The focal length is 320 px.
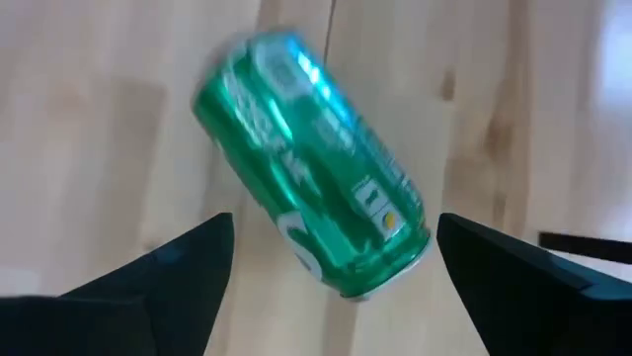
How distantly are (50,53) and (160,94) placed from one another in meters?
0.065

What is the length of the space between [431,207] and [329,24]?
0.132 m

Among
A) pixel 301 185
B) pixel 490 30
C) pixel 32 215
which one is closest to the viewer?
pixel 301 185

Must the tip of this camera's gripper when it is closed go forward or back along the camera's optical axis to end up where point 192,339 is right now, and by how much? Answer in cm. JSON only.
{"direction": "back", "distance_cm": 3.3}

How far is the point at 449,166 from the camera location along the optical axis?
0.204 meters

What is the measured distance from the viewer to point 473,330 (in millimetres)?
198

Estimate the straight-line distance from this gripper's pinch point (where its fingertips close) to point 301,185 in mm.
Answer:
33

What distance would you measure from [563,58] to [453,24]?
0.082 meters

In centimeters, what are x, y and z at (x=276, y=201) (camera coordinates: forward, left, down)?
(13.9, 1.7, 1.1)

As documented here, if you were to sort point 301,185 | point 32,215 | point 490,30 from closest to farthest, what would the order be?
point 301,185 → point 32,215 → point 490,30

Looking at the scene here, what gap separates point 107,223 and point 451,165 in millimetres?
209

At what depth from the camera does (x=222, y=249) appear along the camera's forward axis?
0.093 m

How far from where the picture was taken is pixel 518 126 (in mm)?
212

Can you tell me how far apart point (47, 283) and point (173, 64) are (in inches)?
5.50

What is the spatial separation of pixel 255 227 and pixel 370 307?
0.275 ft

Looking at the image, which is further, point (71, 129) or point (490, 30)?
point (490, 30)

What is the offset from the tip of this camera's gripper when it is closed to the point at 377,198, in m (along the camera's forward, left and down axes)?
(0.024, -0.015, -0.010)

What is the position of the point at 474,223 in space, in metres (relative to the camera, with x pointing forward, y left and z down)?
(0.096, -0.048, 0.014)

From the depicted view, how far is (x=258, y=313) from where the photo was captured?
0.605 feet

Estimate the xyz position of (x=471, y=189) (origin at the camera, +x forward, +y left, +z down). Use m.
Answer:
(0.205, -0.100, 0.008)

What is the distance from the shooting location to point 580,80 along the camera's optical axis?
22.0 cm

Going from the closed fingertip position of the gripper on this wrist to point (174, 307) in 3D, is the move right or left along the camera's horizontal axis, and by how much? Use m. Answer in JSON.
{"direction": "left", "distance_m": 0.041}

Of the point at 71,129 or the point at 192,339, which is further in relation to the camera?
the point at 71,129

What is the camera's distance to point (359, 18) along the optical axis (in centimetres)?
20.5

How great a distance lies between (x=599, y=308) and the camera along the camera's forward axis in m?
0.054

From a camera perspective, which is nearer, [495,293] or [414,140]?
[495,293]

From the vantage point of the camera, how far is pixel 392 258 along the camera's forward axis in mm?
135
